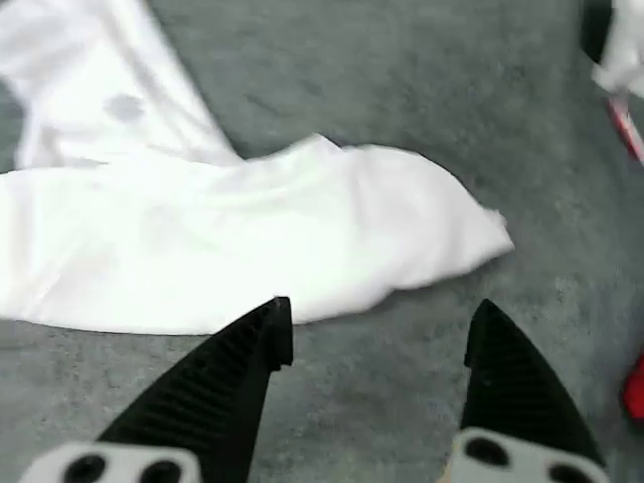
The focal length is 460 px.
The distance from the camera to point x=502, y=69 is 28.3 centimeters.
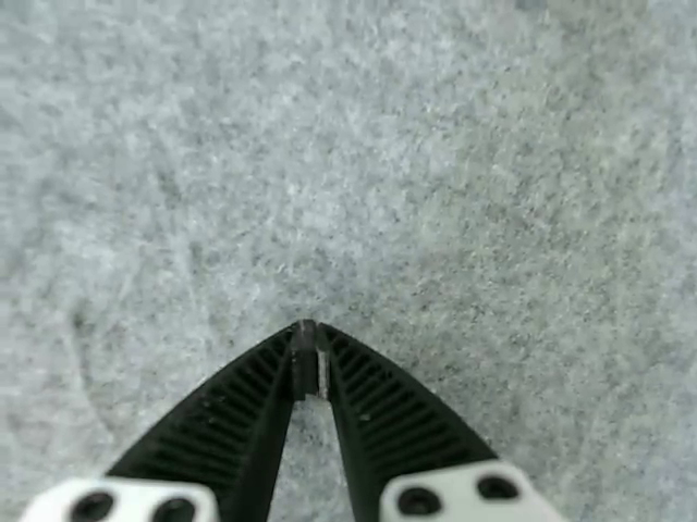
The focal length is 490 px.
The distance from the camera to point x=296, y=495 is 12.6 centimeters.
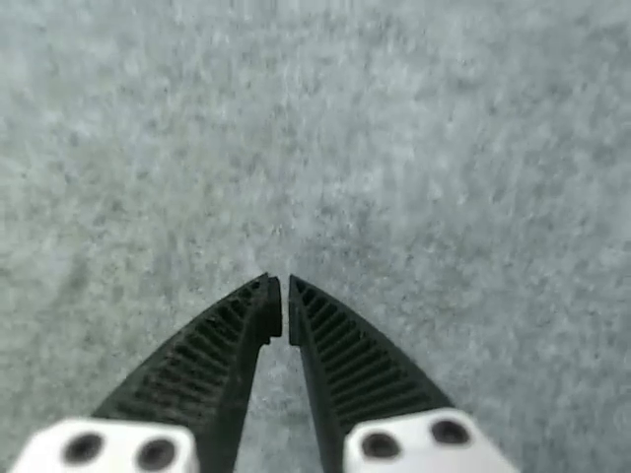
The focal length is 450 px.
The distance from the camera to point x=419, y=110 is 14.8 centimeters.
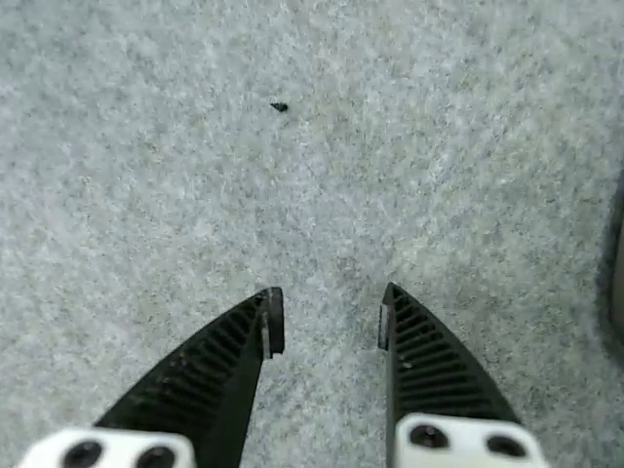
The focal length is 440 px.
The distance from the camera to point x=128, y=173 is 17.5 centimeters.
